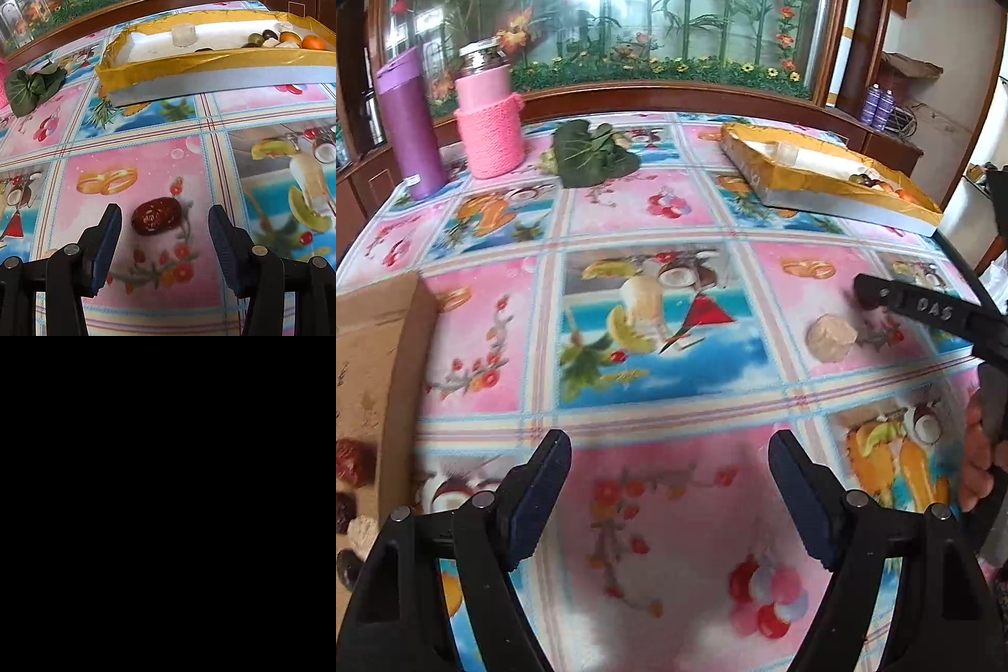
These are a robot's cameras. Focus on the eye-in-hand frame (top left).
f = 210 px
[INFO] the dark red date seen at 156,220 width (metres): 0.021
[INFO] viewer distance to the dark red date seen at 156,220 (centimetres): 12.3
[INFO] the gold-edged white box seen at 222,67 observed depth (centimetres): 17.5
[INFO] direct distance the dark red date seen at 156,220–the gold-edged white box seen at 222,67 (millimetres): 141
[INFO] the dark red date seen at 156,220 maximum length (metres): 0.033
